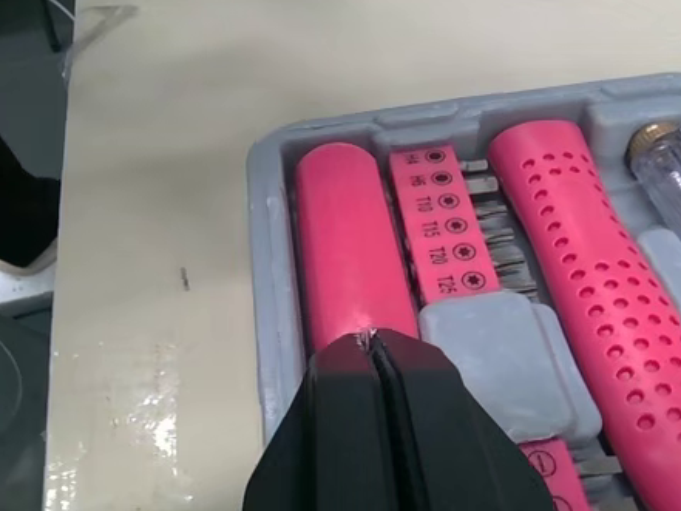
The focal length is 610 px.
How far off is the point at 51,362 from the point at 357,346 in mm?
91

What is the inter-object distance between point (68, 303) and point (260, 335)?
0.211 feet

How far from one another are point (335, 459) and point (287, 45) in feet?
0.624

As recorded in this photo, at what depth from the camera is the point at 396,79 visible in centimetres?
20.7

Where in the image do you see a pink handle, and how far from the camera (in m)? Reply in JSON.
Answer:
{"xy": [345, 246], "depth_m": 0.137}

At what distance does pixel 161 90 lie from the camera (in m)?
0.213

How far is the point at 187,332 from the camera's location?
146mm

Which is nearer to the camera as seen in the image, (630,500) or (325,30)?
(630,500)

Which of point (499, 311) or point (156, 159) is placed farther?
point (156, 159)

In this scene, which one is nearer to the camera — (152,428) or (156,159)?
(152,428)

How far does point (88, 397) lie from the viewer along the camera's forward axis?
137 mm

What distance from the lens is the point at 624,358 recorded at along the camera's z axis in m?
0.115

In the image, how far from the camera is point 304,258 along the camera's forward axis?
140mm

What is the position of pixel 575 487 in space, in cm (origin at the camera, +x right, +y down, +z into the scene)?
(4.0, 4.0, 10.4)

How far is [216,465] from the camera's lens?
0.409 feet

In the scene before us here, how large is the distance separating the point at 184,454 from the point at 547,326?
81 millimetres

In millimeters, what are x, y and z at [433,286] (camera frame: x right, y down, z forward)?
(20, 7, 133)

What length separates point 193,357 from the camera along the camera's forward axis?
0.466 ft
